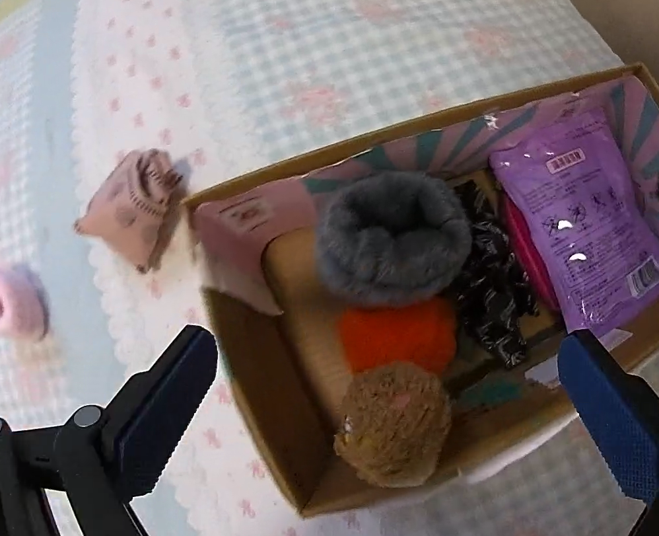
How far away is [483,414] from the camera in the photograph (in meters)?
0.205

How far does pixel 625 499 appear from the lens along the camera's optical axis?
0.235 m

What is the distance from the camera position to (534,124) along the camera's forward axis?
0.229 metres

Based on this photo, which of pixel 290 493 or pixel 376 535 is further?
pixel 376 535

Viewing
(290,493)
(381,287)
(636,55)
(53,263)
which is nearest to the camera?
(290,493)

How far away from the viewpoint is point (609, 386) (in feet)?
0.245

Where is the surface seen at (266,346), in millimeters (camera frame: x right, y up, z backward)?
(-38, -47, -237)

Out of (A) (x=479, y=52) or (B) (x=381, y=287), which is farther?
(A) (x=479, y=52)

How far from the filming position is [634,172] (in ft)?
0.791

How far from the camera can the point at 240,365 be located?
197 millimetres

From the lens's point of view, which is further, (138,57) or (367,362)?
(138,57)

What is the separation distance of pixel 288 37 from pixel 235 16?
2.69 inches

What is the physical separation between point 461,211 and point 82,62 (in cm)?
42.3

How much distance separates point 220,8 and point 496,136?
1.015 ft

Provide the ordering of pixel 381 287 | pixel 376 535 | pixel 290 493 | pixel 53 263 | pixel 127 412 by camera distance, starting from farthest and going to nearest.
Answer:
1. pixel 53 263
2. pixel 376 535
3. pixel 381 287
4. pixel 290 493
5. pixel 127 412

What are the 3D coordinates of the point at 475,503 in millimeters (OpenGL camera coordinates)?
(99, -179, -251)

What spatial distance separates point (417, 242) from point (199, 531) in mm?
281

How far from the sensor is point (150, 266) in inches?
12.02

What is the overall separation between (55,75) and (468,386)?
51.2cm

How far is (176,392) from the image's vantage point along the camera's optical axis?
0.093 meters

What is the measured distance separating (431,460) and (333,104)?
10.68 inches

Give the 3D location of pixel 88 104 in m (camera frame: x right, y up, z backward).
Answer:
(-0.253, 0.154, -0.337)

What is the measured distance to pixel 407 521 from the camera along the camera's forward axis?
25.4 cm
